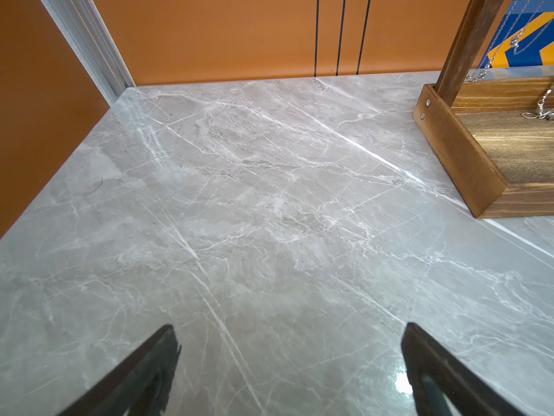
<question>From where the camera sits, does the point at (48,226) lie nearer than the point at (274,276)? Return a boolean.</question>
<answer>false</answer>
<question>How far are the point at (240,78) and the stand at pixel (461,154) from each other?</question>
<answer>About 0.353 meters, straight-line.</answer>
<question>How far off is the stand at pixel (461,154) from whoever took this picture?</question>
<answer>0.201 meters from the camera.</answer>
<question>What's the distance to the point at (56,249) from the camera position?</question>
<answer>The point at (56,249) sits about 0.208 meters away.</answer>
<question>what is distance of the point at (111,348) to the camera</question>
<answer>About 0.158 meters from the camera.</answer>
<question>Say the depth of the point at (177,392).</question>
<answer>About 0.140 meters.</answer>
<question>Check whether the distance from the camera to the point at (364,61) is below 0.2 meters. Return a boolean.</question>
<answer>false</answer>
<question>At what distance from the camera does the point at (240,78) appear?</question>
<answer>The camera is 0.409 meters from the point at (240,78).</answer>
